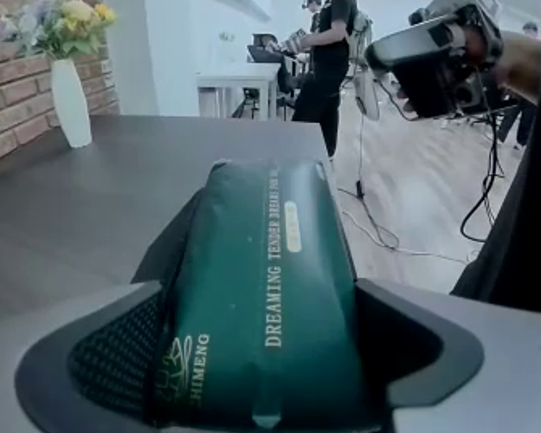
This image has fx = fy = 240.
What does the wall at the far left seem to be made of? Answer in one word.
Brick
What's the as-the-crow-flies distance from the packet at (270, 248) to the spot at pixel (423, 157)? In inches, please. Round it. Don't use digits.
one hundred twenty-two inches
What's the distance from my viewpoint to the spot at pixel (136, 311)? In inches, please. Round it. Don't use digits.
three inches
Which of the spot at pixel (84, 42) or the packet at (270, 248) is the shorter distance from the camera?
the packet at (270, 248)
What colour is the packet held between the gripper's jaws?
The packet is dark green.
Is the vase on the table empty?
No, it holds flowers.
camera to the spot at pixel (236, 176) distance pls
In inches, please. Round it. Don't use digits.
five inches
